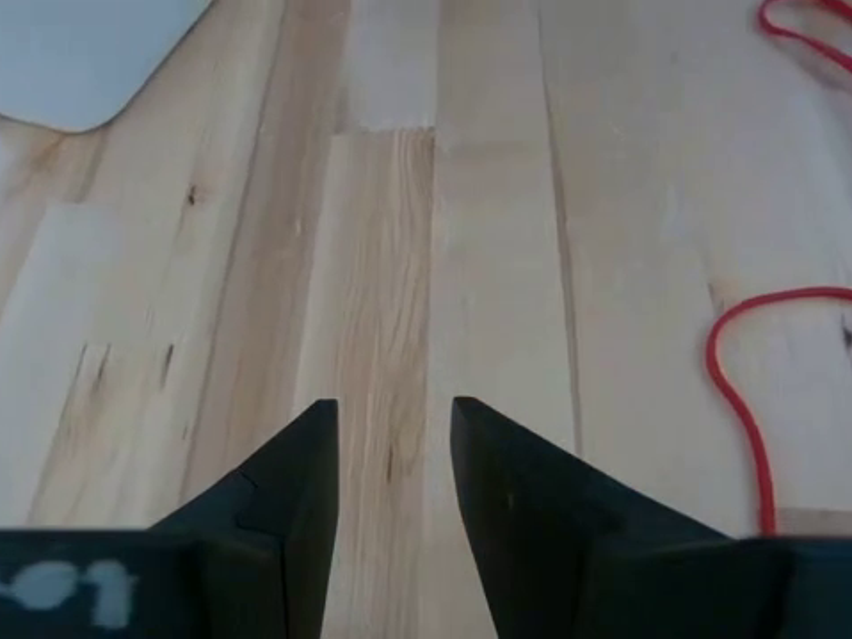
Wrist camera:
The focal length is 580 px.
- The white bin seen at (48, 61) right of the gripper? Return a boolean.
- false
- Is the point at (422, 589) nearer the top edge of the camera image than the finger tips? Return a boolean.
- false
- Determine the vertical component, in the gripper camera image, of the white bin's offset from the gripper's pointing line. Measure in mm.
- up 78 mm
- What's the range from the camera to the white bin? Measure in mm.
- 250 mm
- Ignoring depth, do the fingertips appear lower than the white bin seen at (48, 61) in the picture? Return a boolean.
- true
